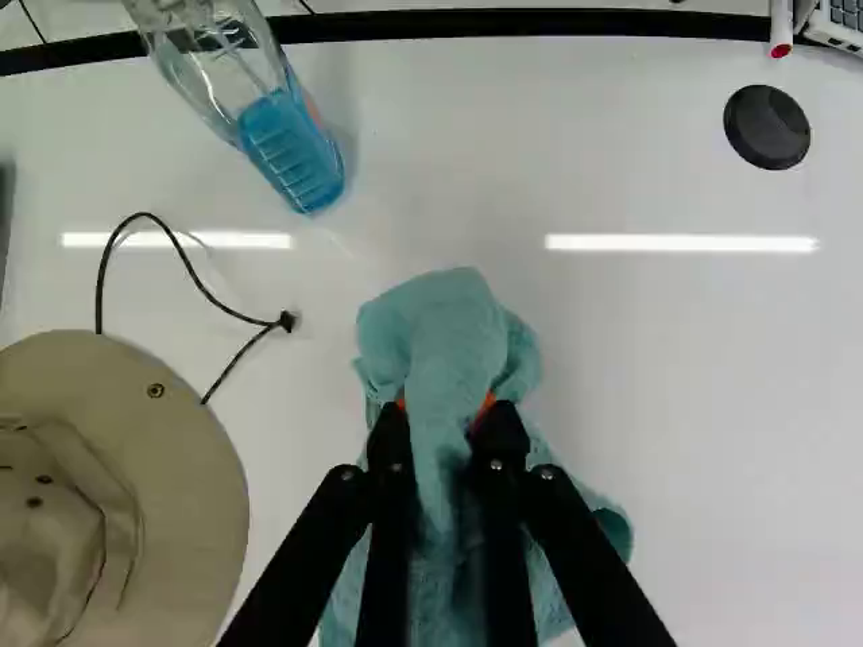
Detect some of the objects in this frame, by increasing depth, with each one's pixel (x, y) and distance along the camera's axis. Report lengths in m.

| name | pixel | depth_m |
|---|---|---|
| clear plastic bottle | [223, 57] | 0.167 |
| white marker | [781, 16] | 0.288 |
| black round plastic cap | [763, 124] | 0.296 |

